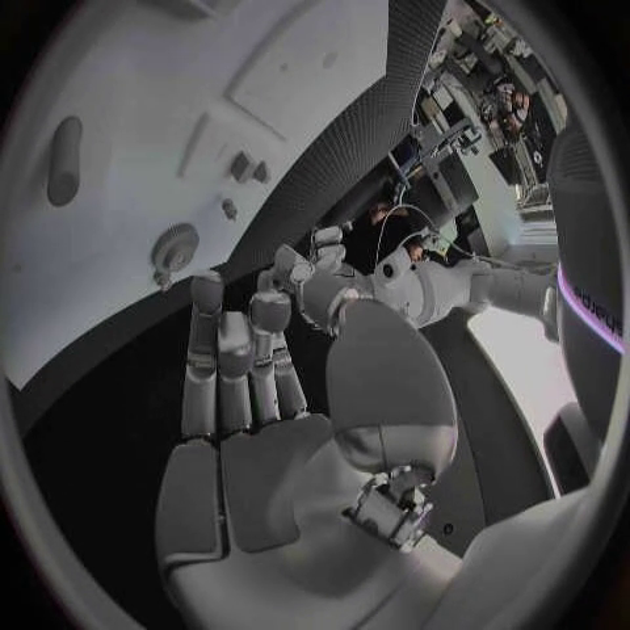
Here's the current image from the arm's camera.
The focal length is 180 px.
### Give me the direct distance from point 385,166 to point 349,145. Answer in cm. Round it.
Point 349,145 lies at a distance from point 385,166 of about 106 centimeters.

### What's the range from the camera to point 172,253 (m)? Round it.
The camera is separated from point 172,253 by 0.16 meters.

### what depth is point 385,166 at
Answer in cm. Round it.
Point 385,166 is at a depth of 105 centimeters.

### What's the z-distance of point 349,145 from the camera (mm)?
From the viewpoint of this photo, point 349,145 is 294 millimeters away.

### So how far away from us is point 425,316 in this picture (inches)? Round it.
Looking through the camera, point 425,316 is about 11 inches away.

